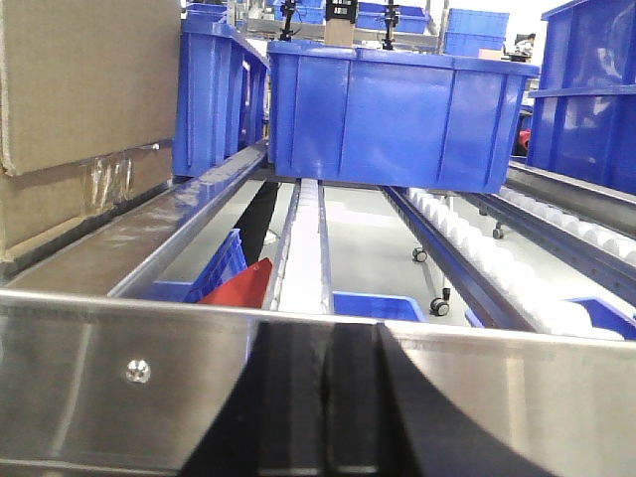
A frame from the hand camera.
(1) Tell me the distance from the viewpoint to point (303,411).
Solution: 7.7 cm.
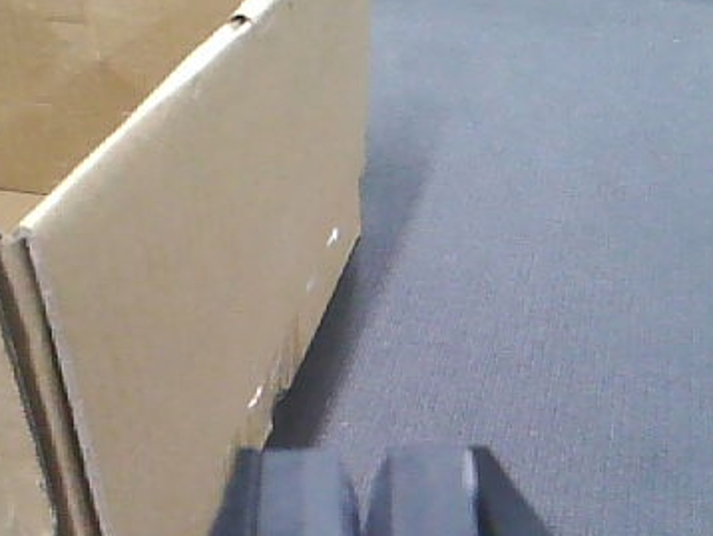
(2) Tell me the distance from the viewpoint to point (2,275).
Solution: 21.2 cm.
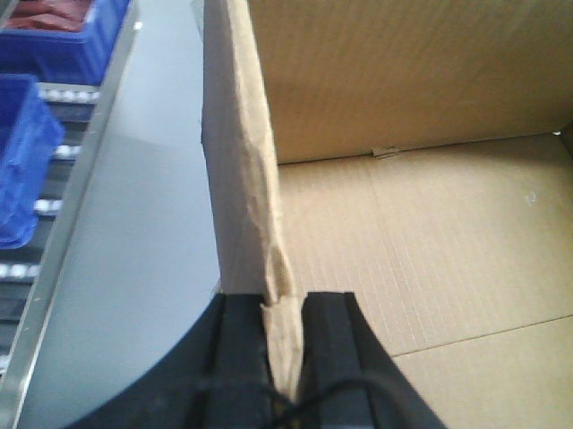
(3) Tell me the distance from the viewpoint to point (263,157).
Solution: 10.5 cm.
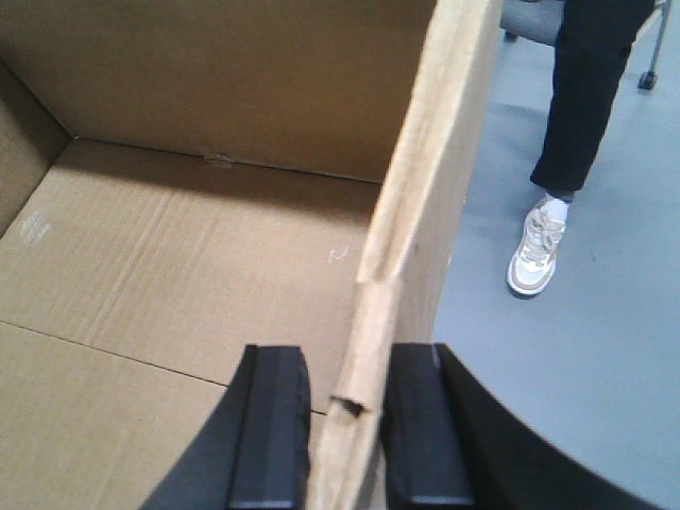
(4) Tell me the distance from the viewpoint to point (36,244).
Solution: 36.7 cm.
